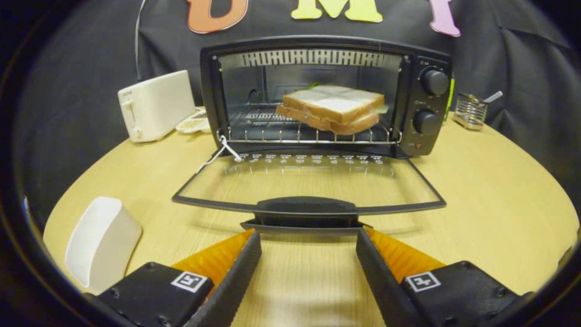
distance camera to the black toaster oven seen at (431, 109): 20.6 cm.
Distance (the black toaster oven seen at (431, 109), the white toaster seen at (156, 104)): 51.2 cm.
camera-to-small white plate seen at (192, 123) distance: 43.1 cm.
which farther pixel (235, 220) or the white toaster seen at (156, 104): The white toaster seen at (156, 104).
far object pixel (330, 27) vs pixel (328, 48): Pixel (330, 27).
pixel (159, 199) or pixel (166, 232) farther away: Pixel (159, 199).
distance from camera to pixel (208, 73): 21.8 cm.
point-to-point distance the small white plate seen at (192, 123)–pixel (159, 199): 27.2 cm.
